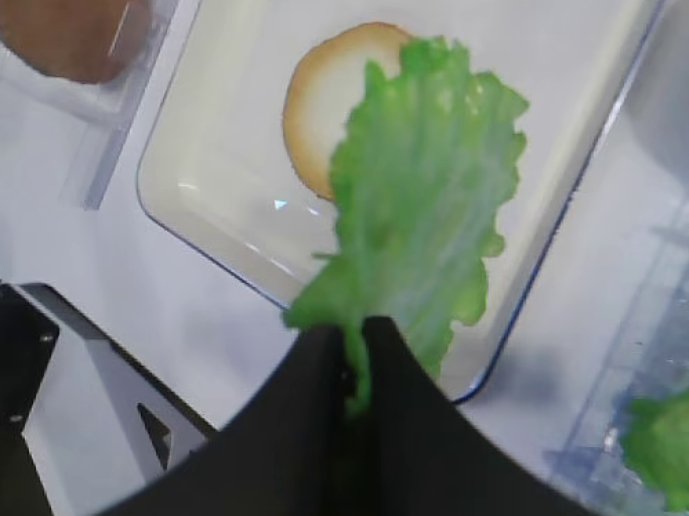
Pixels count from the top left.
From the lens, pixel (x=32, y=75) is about 534 mm away.
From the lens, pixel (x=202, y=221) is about 420 mm away.
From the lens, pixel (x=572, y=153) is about 300 mm away.
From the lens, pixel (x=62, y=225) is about 502 mm away.
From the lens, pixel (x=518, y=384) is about 313 mm away.
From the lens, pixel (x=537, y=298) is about 310 mm away.
